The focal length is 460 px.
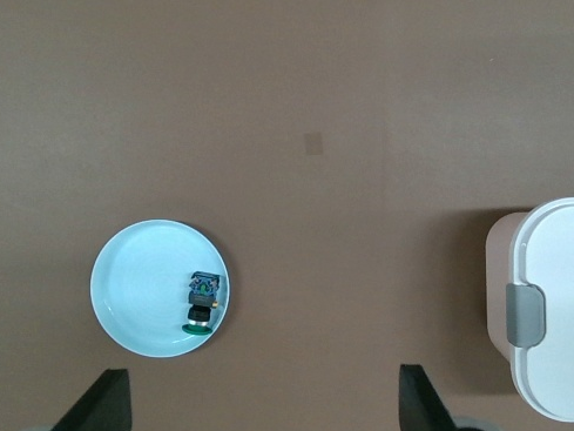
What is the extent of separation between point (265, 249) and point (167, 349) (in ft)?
0.615

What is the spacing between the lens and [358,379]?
0.623m

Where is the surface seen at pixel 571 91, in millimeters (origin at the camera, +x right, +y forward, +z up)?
(383, 596, 168)

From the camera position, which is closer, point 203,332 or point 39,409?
point 203,332

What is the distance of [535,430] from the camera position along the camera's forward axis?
0.620 meters

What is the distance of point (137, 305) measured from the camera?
62.2 cm

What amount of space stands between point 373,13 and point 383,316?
408 mm

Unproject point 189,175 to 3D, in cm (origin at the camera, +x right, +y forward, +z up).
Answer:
(-13.1, 61.5, 5.4)

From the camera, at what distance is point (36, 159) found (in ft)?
2.031

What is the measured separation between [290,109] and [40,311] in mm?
439

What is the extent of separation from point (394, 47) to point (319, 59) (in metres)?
0.102

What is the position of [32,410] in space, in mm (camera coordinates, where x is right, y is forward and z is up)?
(-351, 637, -268)

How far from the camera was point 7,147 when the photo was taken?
2.032 feet

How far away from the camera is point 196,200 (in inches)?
24.27

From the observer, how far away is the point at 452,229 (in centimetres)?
61.0

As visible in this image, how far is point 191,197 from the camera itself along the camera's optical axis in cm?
61.6

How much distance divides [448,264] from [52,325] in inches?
21.56

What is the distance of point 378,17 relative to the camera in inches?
23.52

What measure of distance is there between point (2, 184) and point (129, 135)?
0.615ft
